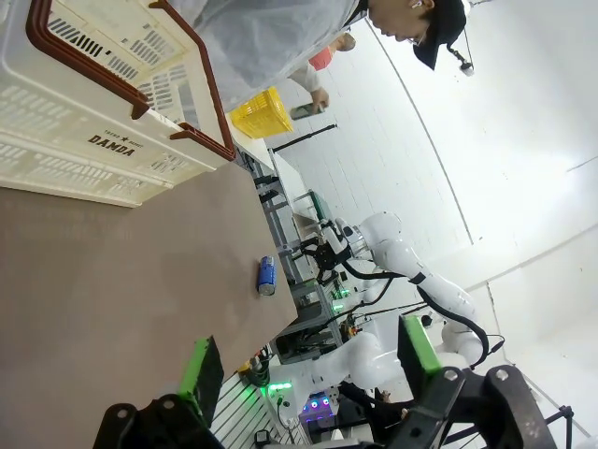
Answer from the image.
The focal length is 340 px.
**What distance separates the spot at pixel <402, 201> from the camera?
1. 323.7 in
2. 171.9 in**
2

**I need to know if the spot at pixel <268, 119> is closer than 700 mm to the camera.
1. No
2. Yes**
1

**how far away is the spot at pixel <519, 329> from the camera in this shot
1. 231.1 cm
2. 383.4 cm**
2

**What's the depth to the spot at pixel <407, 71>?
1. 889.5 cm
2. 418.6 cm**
2

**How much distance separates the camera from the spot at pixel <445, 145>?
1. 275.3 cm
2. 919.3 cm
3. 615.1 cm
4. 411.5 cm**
4

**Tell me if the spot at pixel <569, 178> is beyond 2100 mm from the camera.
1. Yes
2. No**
1

